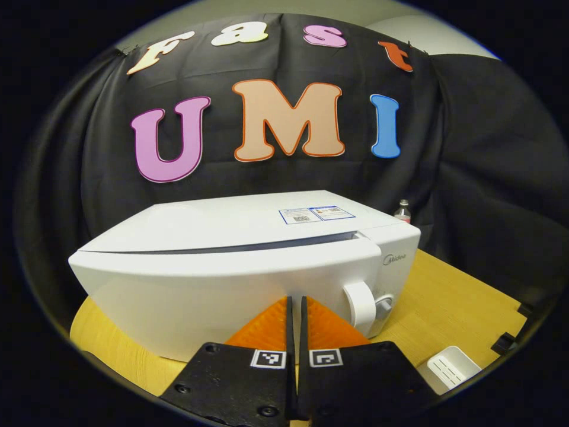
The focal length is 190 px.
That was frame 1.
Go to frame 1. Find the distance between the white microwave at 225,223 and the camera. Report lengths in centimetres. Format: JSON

{"result_cm": 19.9}

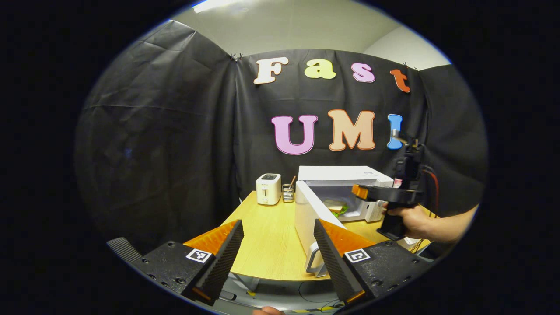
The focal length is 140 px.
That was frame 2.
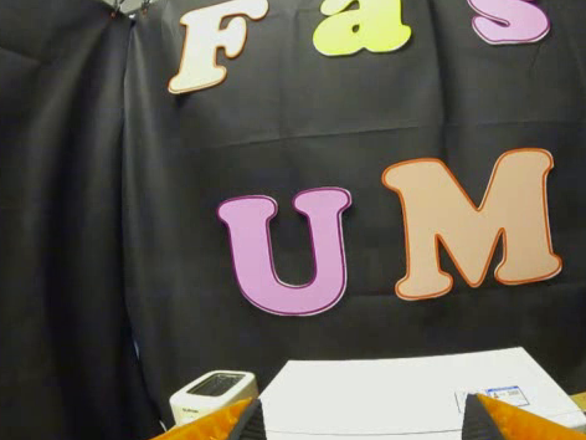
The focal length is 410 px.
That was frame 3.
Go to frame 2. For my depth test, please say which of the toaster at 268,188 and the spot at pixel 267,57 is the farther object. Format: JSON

{"result": "spot at pixel 267,57"}

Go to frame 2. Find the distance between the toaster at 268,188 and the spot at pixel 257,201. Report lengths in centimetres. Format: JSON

{"result_cm": 15.2}

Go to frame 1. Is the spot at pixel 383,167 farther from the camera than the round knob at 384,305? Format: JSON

{"result": true}

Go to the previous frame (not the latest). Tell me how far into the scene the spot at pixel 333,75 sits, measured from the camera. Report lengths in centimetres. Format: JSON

{"result_cm": 78.1}

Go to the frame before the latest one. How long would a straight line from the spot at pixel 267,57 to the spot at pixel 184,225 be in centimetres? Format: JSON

{"result_cm": 136.6}

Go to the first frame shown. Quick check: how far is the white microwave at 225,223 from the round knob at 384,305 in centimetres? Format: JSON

{"result_cm": 20.8}

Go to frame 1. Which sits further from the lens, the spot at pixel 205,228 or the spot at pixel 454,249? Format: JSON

{"result": "spot at pixel 454,249"}

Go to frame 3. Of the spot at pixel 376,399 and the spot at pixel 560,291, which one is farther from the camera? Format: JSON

{"result": "spot at pixel 560,291"}

